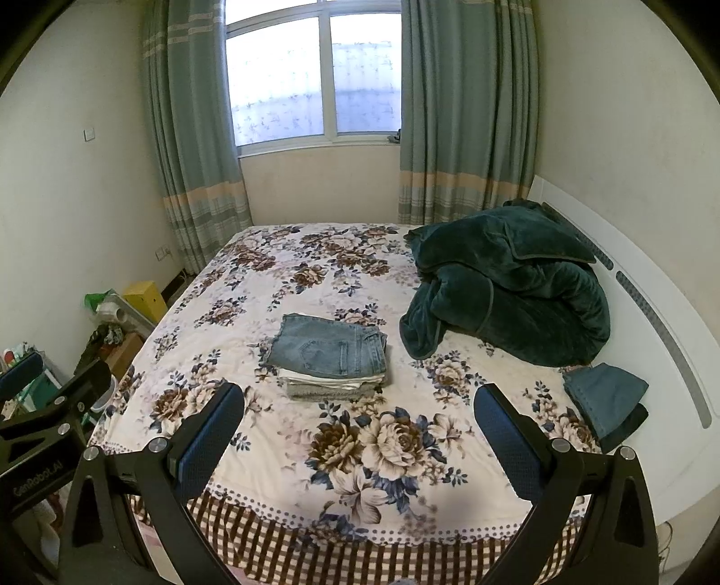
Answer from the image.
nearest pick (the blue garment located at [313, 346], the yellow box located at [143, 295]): blue garment
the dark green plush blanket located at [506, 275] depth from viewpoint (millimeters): 851
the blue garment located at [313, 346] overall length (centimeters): 31
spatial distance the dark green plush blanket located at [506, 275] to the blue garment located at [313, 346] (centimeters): 68
